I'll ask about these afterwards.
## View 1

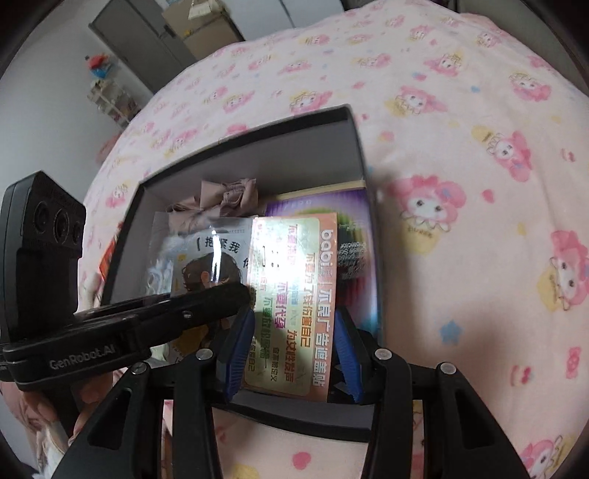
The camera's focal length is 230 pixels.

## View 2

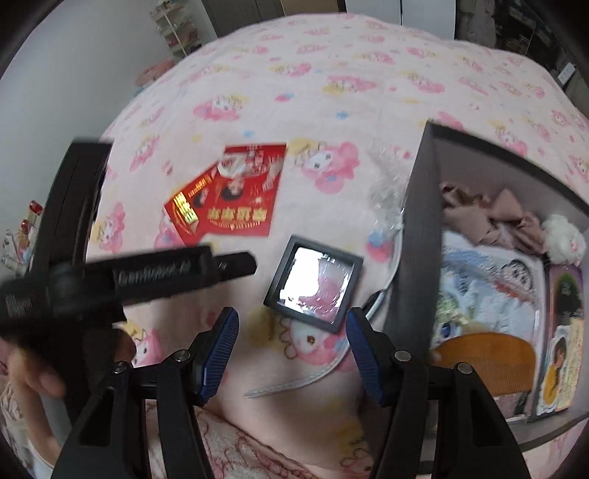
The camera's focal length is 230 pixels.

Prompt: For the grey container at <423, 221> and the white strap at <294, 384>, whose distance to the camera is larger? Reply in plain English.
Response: My answer is the white strap.

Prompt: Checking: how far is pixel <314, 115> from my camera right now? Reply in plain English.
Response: Somewhere near 11.8 inches.

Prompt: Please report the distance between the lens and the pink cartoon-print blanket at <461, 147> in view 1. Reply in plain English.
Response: 7.9 inches.

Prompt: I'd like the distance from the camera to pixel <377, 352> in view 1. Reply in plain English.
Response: Close to 3.0 inches.

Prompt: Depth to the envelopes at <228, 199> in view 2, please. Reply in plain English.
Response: Depth: 10.1 inches.

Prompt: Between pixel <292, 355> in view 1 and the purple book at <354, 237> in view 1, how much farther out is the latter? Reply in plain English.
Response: Around 2.7 inches deeper.

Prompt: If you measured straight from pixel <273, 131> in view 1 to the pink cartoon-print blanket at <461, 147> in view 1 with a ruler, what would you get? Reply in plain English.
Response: Looks like 8.9 inches.

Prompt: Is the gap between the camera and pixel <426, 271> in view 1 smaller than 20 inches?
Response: yes

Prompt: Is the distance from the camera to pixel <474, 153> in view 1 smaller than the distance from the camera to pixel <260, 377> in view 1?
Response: no

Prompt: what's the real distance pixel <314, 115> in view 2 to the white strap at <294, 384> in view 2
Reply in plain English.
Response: Around 13.6 inches, point to point.

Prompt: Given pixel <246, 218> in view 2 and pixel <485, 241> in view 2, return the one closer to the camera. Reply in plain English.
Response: Pixel <485, 241> in view 2 is closer.

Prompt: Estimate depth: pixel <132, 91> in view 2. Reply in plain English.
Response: Looks like 48.2 inches.

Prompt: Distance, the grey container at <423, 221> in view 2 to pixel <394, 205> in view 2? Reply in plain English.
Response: It comes to 3.4 inches.

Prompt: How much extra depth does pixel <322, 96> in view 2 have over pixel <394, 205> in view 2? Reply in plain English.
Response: Pixel <322, 96> in view 2 is farther by 3.8 inches.

